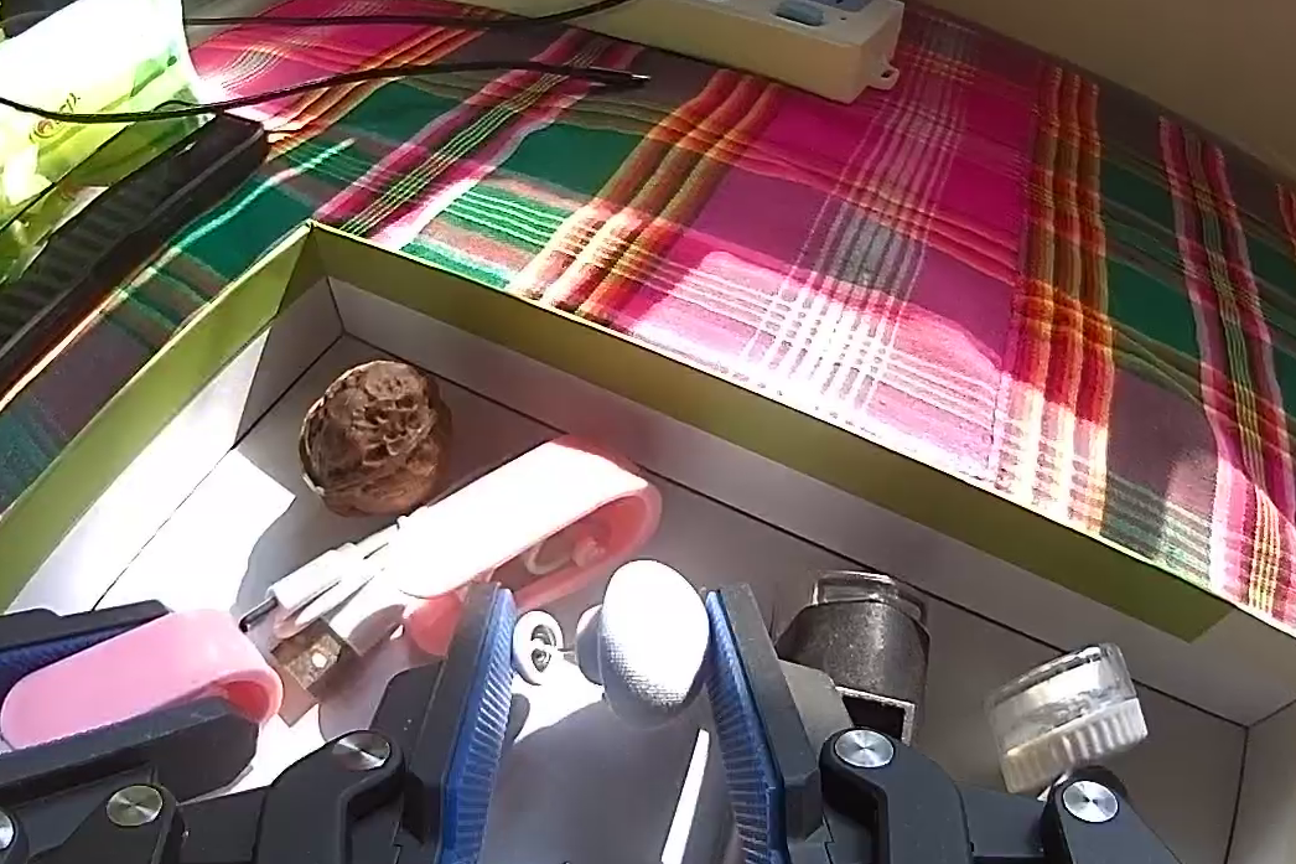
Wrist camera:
The Euclidean distance from the walnut at x=376, y=429 to the plaid cloth at x=995, y=267 measures 183 millimeters.
In reality, the walnut is 29 millimeters wide.
In this image, the depth of the plaid cloth at x=995, y=267 is roughly 207 millimeters.
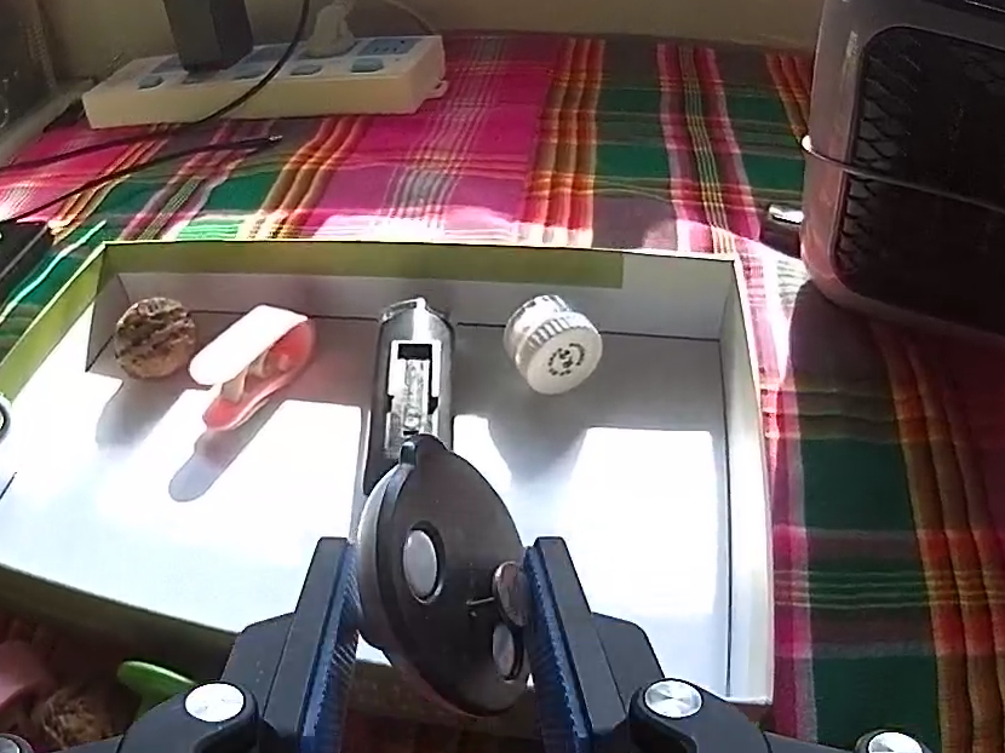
The Euclidean distance from the dark round disc at x=428, y=512 to the small heater at x=972, y=108 measures 206 millimeters.
In reality, the white cap at x=549, y=338 is 26 millimeters wide.
In this image, the depth of the dark round disc is roughly 109 millimeters.
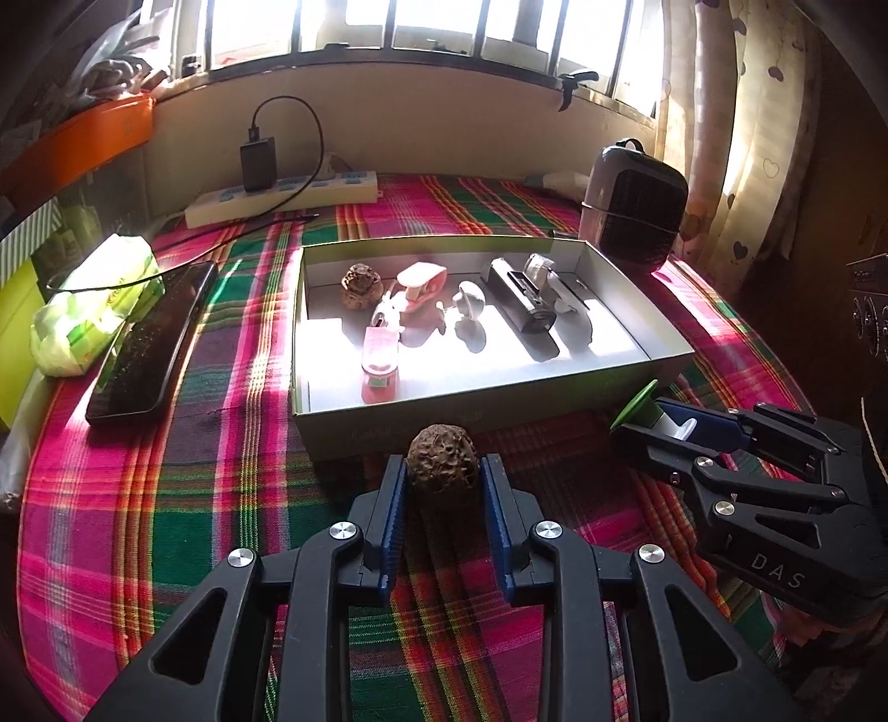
The Euclidean distance from the plaid cloth at x=180, y=507 to the walnut at x=442, y=460 measures 130 millimeters.
In this image, the depth of the power strip is roughly 353 millimeters.
